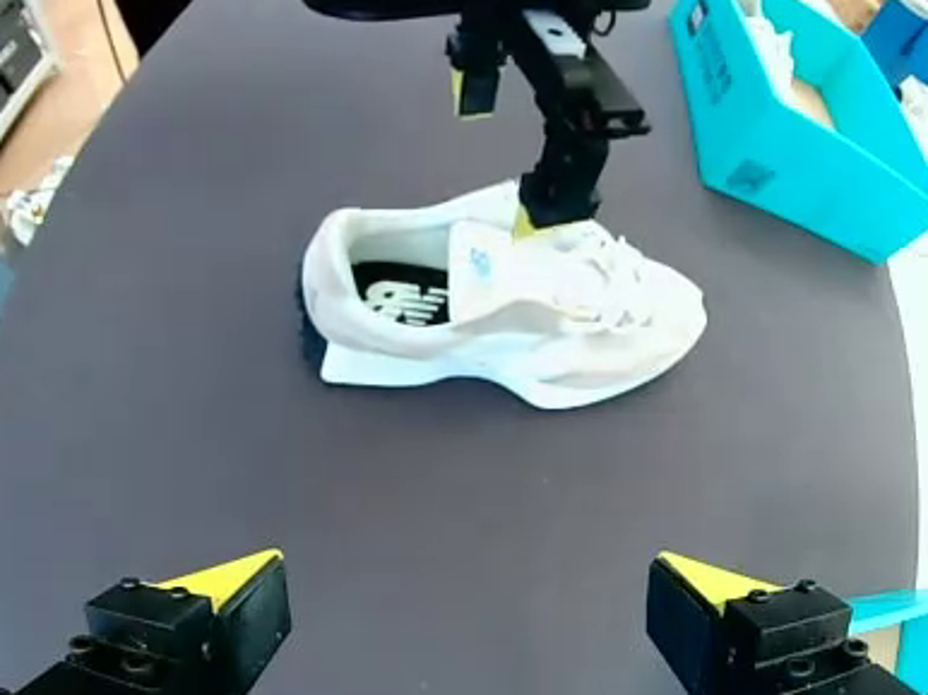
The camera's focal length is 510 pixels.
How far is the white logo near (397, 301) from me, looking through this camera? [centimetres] 32.5 centimetres
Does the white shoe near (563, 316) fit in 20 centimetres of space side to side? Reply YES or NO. YES
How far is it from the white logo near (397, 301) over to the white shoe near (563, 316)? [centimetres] 10.8 centimetres
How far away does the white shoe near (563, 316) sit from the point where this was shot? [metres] 0.290 metres
